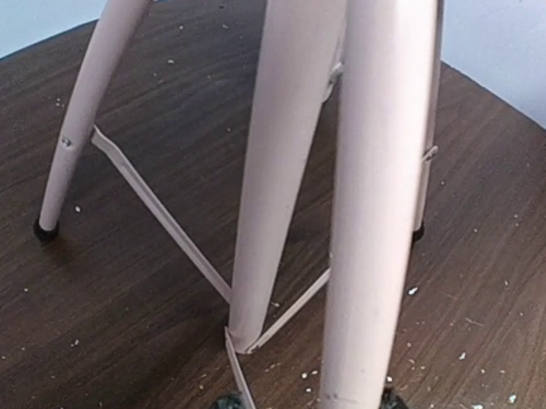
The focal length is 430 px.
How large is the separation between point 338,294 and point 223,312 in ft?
0.757

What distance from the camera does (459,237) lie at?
351 millimetres

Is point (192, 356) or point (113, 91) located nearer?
point (192, 356)

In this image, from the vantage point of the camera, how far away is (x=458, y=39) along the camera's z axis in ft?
1.889

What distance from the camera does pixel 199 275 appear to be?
0.299 m

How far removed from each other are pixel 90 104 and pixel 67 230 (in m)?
0.182

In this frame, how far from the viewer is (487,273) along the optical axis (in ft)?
1.079

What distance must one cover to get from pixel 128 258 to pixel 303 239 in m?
0.135

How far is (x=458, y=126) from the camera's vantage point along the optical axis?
1.501ft

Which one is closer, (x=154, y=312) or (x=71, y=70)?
(x=154, y=312)

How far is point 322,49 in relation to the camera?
0.094 metres

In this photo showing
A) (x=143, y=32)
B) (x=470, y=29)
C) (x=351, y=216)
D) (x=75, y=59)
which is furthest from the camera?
(x=470, y=29)

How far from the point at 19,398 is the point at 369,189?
272 millimetres

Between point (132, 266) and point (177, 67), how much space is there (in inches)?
10.16

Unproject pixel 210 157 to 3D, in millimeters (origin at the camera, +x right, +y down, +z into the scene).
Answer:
(-56, -42, 375)

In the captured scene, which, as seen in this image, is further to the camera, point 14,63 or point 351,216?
point 14,63

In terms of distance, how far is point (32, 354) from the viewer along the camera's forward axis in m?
0.241

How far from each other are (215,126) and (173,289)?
175 millimetres

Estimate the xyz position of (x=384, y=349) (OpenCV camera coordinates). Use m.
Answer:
(0.019, 0.025, 0.068)

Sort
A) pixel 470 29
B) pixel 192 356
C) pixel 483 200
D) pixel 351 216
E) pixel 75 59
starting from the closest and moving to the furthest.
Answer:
pixel 351 216, pixel 192 356, pixel 483 200, pixel 75 59, pixel 470 29

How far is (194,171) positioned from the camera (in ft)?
1.185

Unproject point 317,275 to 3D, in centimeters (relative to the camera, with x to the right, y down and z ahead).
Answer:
(3.3, 5.3, 31.1)

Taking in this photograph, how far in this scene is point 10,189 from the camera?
321 millimetres
